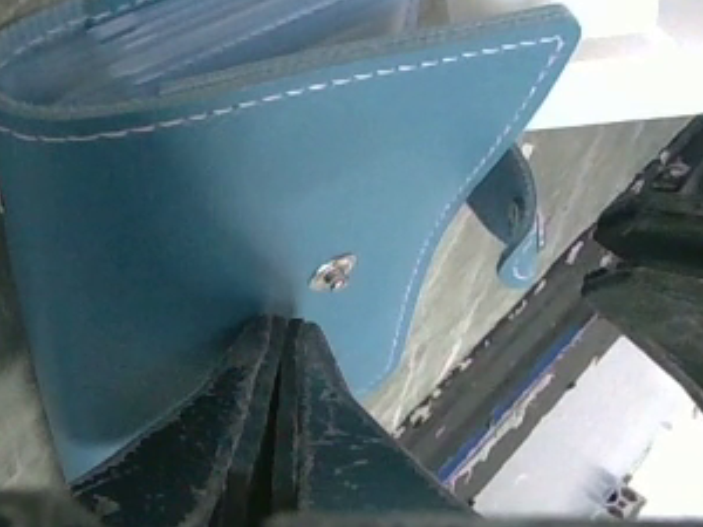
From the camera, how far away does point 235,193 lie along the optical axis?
4.55 inches

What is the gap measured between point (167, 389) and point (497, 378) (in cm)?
20.5

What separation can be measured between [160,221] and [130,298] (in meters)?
0.014

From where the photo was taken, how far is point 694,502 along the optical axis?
2.882 ft

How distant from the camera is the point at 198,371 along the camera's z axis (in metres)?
0.141

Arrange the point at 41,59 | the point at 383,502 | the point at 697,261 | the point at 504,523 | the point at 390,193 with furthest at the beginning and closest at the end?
the point at 697,261
the point at 390,193
the point at 41,59
the point at 383,502
the point at 504,523

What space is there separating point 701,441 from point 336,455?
915 mm

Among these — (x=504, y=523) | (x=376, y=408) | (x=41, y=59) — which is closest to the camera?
(x=504, y=523)

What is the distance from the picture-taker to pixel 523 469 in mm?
428

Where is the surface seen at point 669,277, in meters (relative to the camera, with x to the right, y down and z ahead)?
(0.054, 0.002, 0.157)

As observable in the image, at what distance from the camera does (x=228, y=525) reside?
7.3 cm

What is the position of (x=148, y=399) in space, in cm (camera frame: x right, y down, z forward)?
(-3.1, 2.1, 14.1)

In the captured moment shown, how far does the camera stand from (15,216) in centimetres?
10.7

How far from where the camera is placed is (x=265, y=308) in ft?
0.454

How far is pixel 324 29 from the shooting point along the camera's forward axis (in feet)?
0.405

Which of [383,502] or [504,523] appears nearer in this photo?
[504,523]

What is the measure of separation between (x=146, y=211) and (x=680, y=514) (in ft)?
2.800

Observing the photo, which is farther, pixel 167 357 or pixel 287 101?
pixel 167 357

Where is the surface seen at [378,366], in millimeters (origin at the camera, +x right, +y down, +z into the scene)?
(5, 19, 168)

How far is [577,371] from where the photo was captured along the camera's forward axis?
1.324 feet

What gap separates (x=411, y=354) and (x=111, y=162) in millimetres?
164

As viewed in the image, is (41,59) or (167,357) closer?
(41,59)

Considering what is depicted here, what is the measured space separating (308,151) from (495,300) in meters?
0.178
